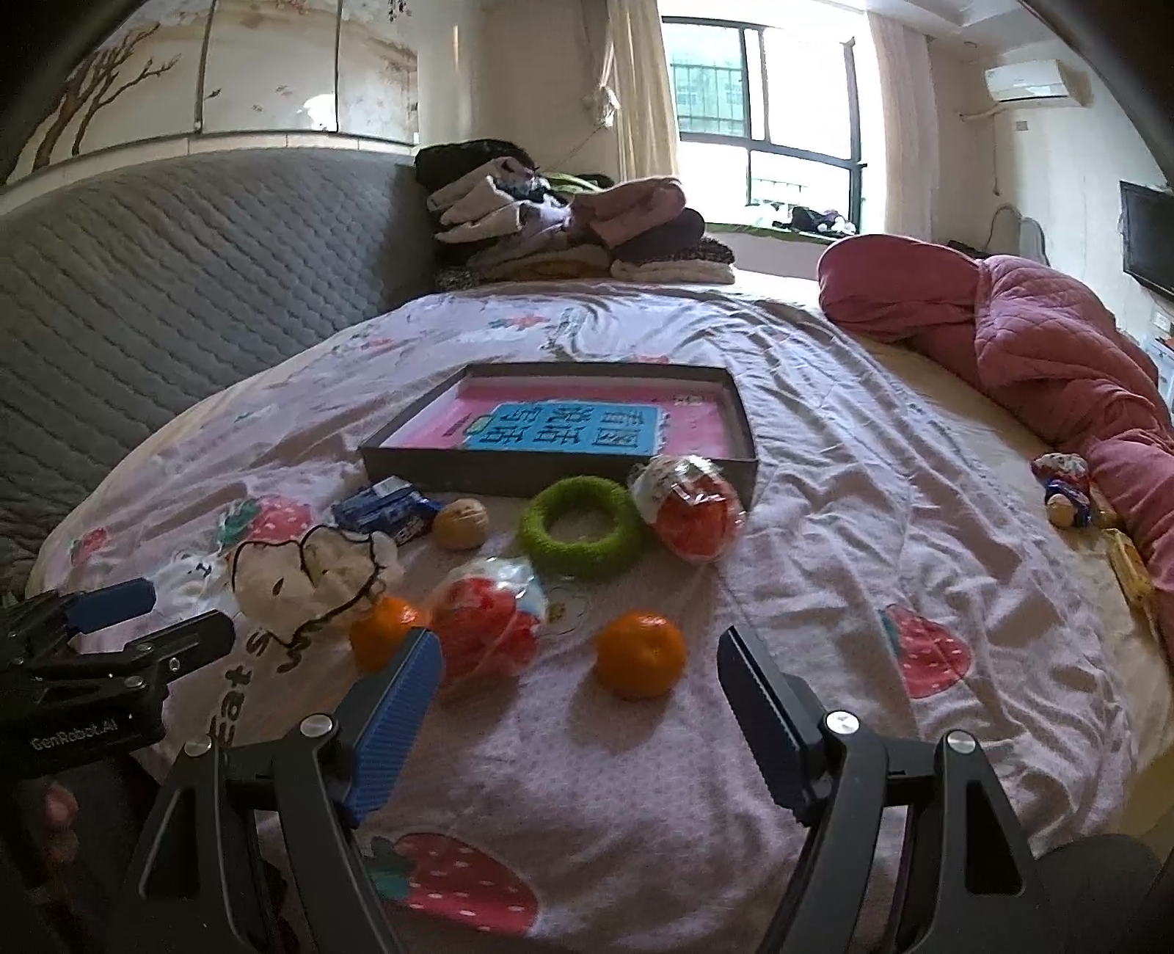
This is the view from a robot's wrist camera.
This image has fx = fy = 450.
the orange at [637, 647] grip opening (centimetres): 3.8
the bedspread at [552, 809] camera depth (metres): 0.141
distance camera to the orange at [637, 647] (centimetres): 18.0
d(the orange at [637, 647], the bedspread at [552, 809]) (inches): 3.0
